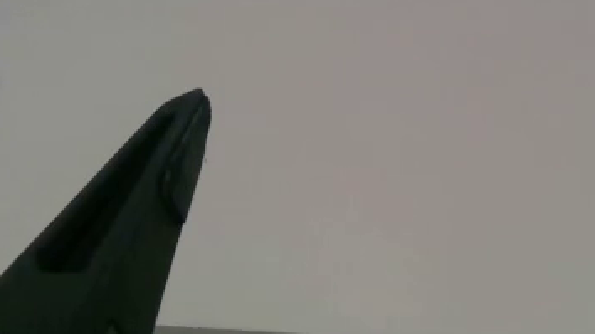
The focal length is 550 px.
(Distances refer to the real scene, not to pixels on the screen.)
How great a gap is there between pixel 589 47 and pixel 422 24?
0.499 ft

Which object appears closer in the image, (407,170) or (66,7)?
(407,170)

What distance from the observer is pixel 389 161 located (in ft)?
1.200

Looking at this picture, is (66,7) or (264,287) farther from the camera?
(66,7)

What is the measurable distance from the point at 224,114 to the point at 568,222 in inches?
9.80

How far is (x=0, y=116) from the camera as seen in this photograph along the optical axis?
440mm

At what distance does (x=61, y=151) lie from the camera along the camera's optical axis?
0.403 metres

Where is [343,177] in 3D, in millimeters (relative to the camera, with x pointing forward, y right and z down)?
(361, 31, 6)

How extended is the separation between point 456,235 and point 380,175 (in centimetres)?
6.5

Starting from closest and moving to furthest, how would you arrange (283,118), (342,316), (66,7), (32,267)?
1. (32,267)
2. (342,316)
3. (283,118)
4. (66,7)

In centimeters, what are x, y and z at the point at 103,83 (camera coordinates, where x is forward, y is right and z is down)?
(45.6, -15.0, -6.7)

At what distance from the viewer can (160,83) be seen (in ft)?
1.478

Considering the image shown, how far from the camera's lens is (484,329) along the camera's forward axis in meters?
0.283

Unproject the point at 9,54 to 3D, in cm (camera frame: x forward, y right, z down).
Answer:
(50.0, -24.0, -9.7)

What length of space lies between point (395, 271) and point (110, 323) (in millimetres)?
245

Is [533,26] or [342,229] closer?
[342,229]

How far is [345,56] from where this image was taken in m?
0.467

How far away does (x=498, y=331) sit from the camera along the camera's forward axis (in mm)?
282

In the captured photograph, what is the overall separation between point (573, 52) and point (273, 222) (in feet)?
1.006

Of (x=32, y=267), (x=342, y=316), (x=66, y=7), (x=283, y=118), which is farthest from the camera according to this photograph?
(x=66, y=7)

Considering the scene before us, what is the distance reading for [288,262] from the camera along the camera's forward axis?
322 millimetres

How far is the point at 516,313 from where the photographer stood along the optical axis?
0.286 meters
